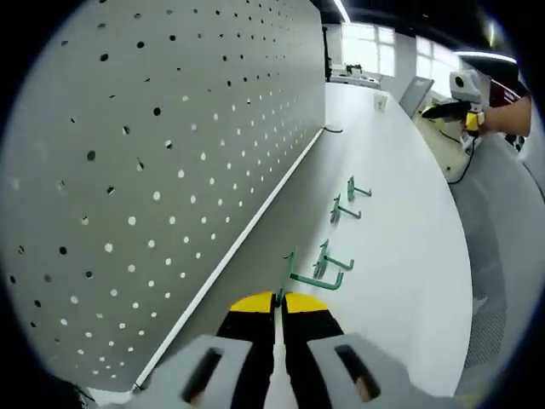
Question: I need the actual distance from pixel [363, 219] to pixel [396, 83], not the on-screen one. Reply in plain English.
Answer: As the crow flies, pixel [363, 219] to pixel [396, 83] is 5.83 metres.

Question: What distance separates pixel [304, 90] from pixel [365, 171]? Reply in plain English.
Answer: distance from pixel [304, 90] to pixel [365, 171] is roughly 0.20 metres

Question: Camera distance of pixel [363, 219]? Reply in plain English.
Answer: Measured from the camera, pixel [363, 219] is 0.24 metres away.

